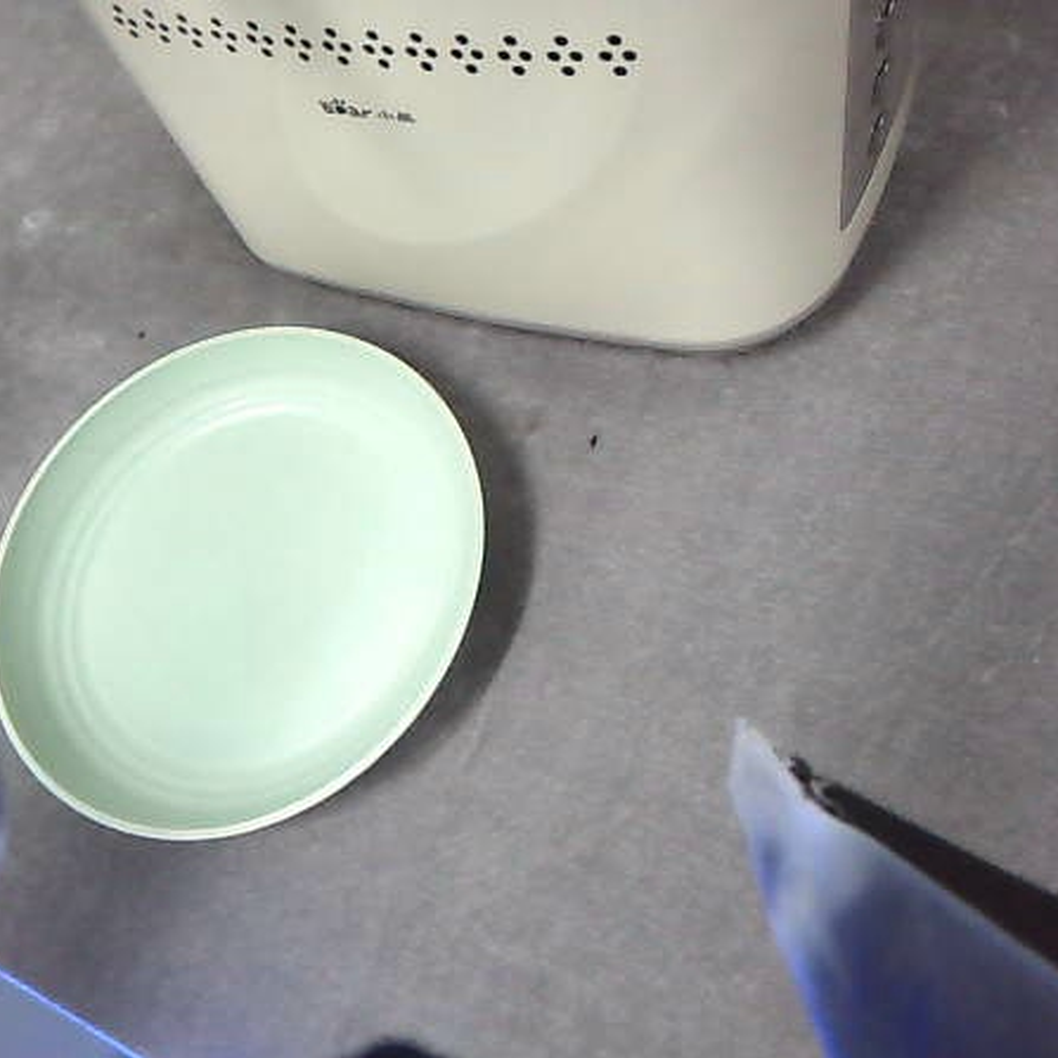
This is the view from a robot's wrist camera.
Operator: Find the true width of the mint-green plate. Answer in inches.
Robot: 7.9 inches.
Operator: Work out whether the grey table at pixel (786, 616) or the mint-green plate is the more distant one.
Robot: The mint-green plate.
